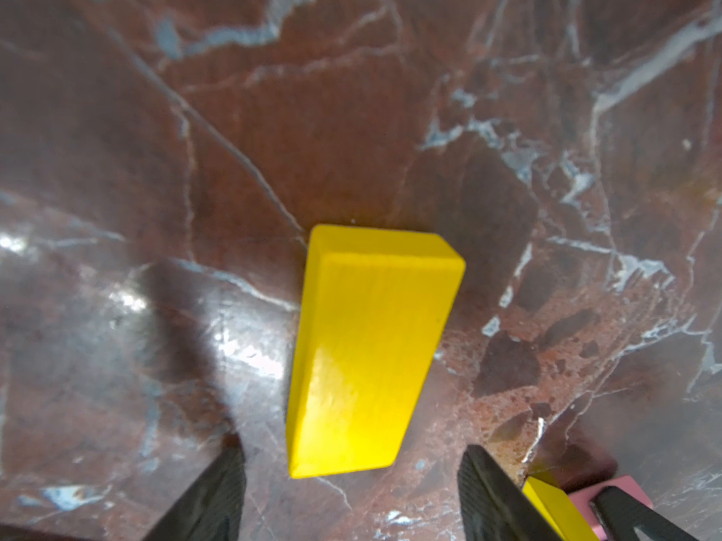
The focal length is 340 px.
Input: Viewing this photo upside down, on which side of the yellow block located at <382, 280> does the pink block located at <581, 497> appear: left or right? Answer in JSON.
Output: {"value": "left"}
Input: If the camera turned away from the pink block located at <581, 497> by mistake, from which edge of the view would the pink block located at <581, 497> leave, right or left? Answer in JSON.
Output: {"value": "right"}
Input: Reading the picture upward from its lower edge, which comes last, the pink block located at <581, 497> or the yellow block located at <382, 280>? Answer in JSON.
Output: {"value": "the yellow block"}
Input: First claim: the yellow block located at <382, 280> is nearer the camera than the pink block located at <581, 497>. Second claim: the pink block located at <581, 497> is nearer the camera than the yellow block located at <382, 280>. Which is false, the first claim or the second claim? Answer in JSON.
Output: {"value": "the second claim"}
